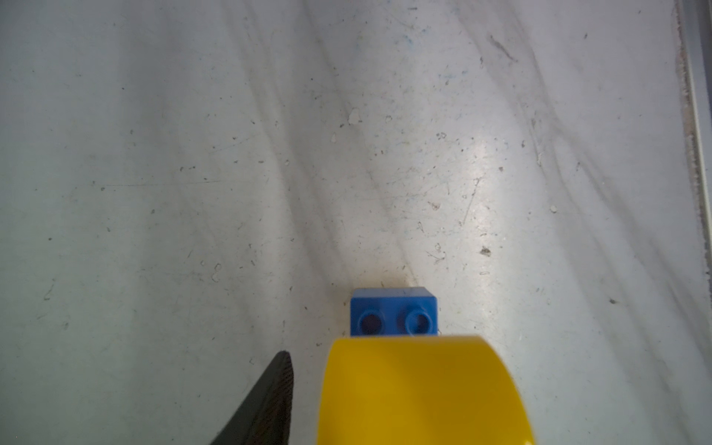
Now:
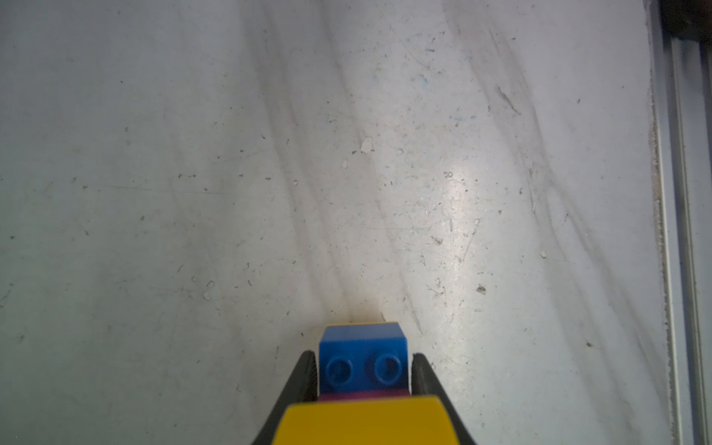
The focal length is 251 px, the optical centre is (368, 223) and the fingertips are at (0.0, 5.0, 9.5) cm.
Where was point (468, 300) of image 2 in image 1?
[472, 263]
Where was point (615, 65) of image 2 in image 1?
out of view
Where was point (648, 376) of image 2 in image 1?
[687, 332]
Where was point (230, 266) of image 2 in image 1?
[234, 248]
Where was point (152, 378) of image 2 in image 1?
[175, 354]
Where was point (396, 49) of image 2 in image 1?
[377, 13]
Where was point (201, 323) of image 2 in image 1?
[213, 303]
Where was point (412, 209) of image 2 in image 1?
[406, 176]
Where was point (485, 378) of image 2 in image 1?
[496, 342]
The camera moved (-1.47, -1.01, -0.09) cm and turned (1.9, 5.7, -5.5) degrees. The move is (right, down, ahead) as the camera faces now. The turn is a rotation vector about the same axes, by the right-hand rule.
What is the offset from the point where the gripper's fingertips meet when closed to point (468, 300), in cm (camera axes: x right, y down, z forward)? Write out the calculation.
Same point in image 1: (472, 263)
Lens distortion: small
With the camera's turn undone = (472, 263) rotated by (-1.9, -5.7, 5.5) degrees = (440, 278)
Parallax in x = 440 - 468 = -28 px
Pixels from centre = 440 - 368 = 72 px
Depth = (focal length * move right - pixels from centre * move ahead) / parallax = (251 * (-1.47) - 72 * (-0.09)) / (-28) = (-368.97 - (-6.48)) / (-28) = -362.49 / (-28) = 12.9 cm
Right of the camera ~ 5.2 cm
Down from the camera ~ 3.7 cm
From the fingertips = (right, down, depth) - fingertips = (5.2, 3.7, 12.9) - (0.0, 5.0, 9.5) = (5.2, -1.3, 3.4) cm
Is that point where the fingertips would close? no
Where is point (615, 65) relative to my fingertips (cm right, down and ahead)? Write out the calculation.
Same point in image 1: out of view, so can't triangulate
Estimated depth ~ 15.7 cm
Right of the camera ~ 15.5 cm
Down from the camera ~ -9.4 cm
From the fingertips = (right, down, depth) - fingertips = (15.5, -9.4, 15.7) - (0.0, 5.0, 9.5) = (15.5, -14.4, 6.2) cm
Is that point where the fingertips would close? no
